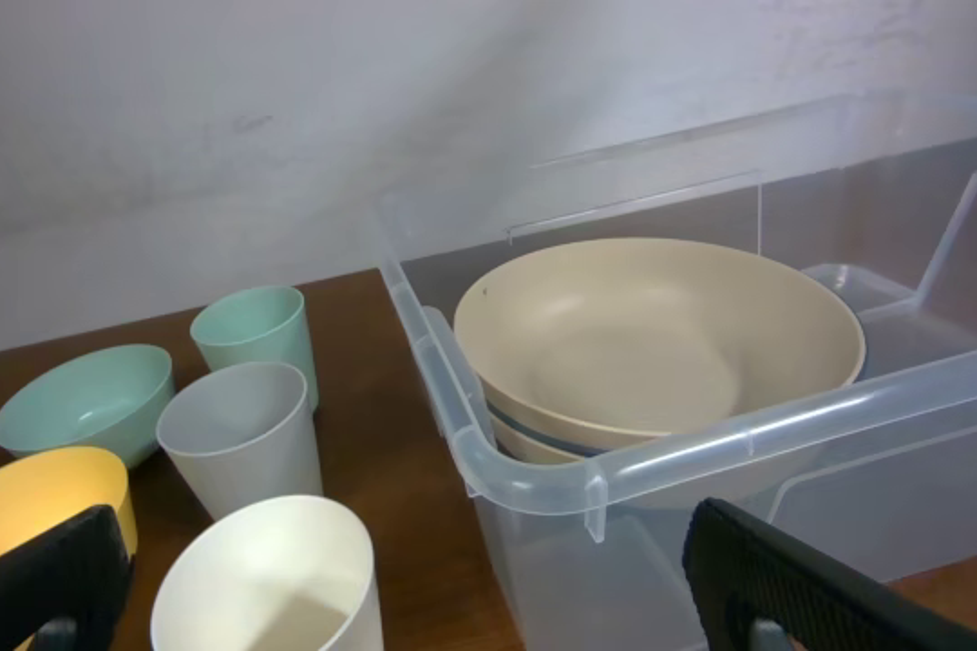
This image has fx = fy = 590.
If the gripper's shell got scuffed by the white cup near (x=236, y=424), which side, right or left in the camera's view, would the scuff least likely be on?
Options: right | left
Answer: right
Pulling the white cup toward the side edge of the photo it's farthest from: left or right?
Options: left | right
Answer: right
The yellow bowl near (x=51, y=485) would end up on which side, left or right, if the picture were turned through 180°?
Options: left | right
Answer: right
